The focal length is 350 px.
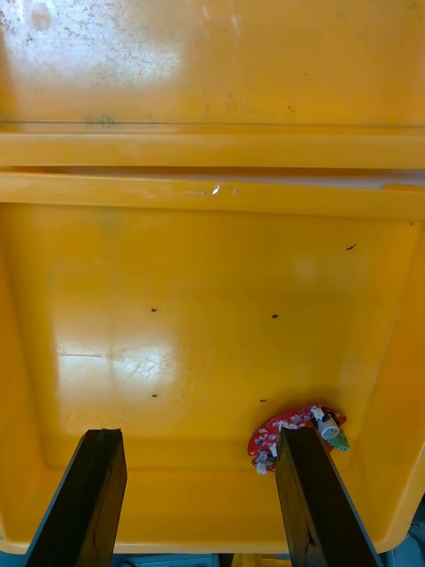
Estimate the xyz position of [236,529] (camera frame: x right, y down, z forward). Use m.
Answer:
(0.028, 0.220, 0.297)

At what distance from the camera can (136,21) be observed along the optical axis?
0.197 metres

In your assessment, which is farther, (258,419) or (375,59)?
(258,419)

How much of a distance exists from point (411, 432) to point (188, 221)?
228 millimetres

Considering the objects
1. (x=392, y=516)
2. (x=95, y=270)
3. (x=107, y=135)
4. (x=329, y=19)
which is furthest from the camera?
(x=392, y=516)

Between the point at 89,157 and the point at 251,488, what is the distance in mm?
323

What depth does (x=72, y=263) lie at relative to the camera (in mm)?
254

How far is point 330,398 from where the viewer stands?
1.013ft

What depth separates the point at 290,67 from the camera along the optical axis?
208 millimetres

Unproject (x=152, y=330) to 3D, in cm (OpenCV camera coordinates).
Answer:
(-4.1, 4.4, 27.7)

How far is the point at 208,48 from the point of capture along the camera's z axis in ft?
0.666

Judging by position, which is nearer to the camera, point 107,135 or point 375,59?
point 107,135

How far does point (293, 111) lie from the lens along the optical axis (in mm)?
217

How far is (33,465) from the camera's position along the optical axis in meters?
0.313

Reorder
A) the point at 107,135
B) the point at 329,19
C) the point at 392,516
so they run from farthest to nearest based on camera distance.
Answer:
the point at 392,516, the point at 329,19, the point at 107,135

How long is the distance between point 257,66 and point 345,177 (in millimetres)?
89

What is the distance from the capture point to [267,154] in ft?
0.541

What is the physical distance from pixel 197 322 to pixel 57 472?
0.705 ft

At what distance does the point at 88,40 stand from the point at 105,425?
29.9 cm

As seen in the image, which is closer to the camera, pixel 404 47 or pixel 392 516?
pixel 404 47

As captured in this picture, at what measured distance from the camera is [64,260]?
25.2cm

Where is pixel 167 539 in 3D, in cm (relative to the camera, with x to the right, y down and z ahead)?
(-3.1, 22.2, 28.9)

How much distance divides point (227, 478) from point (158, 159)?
1.011ft
